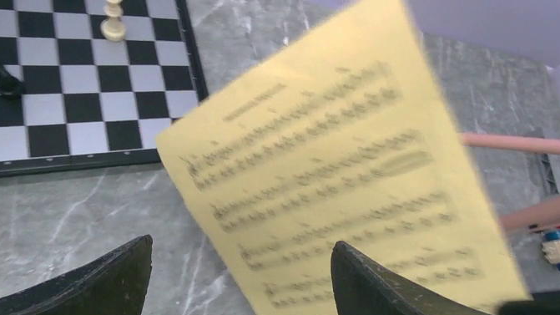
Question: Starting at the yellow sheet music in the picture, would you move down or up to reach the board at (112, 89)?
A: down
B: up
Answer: B

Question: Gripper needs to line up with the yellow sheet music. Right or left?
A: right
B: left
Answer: A

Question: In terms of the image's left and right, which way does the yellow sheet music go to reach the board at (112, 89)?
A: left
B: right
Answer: A

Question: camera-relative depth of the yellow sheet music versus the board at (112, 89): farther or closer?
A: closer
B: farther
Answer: A

